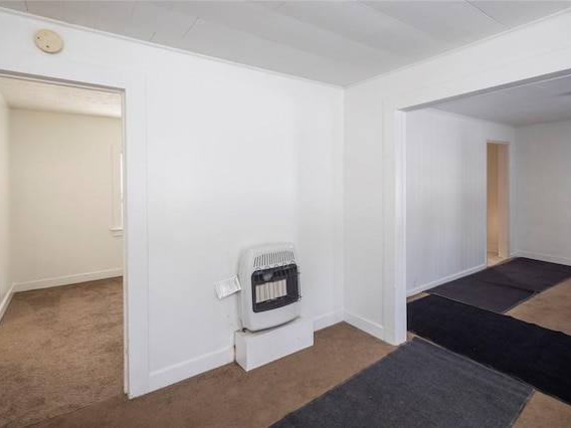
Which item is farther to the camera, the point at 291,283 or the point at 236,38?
the point at 291,283

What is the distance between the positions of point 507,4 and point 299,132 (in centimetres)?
159

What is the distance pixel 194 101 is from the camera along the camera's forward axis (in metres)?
2.30

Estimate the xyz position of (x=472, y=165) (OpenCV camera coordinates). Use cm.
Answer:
(276, -72, 484)

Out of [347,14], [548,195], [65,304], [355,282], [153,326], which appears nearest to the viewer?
[347,14]

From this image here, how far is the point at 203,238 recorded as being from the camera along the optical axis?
239 cm

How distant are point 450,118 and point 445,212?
128 cm

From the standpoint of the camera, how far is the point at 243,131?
253cm

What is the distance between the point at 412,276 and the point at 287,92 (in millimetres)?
2655

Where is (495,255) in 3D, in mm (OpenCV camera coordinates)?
(3872, 772, 6063)

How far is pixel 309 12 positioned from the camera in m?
1.76

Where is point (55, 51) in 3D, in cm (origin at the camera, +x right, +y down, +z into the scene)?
(-127, -90, 181)

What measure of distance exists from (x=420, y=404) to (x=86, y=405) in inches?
82.3

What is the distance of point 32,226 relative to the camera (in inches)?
171

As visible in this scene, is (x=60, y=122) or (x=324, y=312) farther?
(x=60, y=122)

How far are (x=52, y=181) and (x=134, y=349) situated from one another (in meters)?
3.43

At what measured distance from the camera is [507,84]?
2043 mm

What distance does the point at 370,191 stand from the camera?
2928 millimetres

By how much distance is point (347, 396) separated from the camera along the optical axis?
83.3 inches

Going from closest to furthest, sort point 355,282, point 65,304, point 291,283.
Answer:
point 291,283, point 355,282, point 65,304

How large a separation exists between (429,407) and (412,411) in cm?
12

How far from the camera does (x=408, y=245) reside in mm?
3928

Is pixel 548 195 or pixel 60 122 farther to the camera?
pixel 548 195
